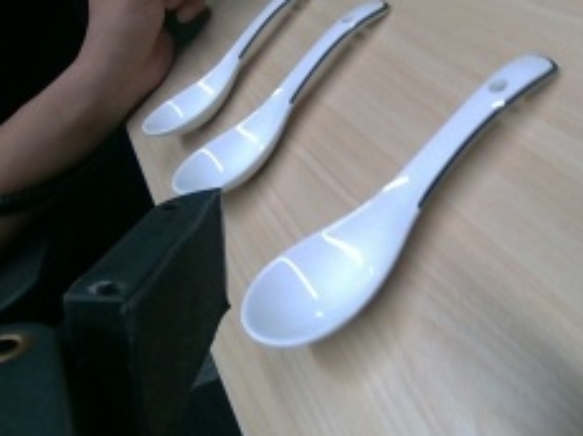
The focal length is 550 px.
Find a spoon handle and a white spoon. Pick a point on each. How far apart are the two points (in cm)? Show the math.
Spoon handle: at (525, 72), depth ~ 18.8 cm
White spoon: at (315, 287), depth ~ 18.3 cm
Difference across the image ~ 10.2 cm
Depth difference = 18.8 - 18.3 = 0.5 cm
Straight-line distance = sqrt(difference across the image**2 + depth difference**2) = sqrt(10.2**2 + 0.5**2) = 10.2 cm
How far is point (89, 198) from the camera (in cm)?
39.9
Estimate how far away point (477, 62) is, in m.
0.214
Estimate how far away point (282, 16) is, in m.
0.339
